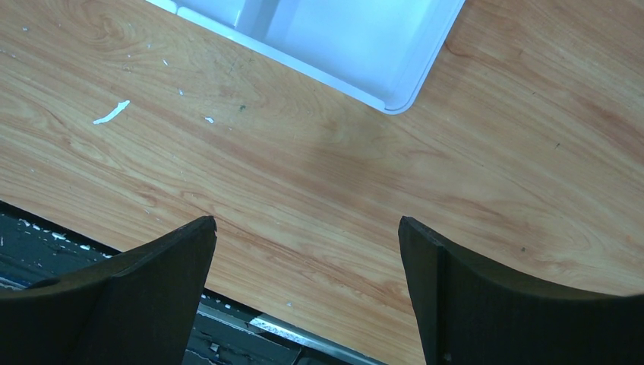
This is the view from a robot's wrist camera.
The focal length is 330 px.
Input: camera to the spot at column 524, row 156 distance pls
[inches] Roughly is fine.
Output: 9 in
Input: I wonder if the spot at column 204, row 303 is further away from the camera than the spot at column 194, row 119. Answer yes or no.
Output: yes
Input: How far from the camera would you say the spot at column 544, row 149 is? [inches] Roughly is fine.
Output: 9 in
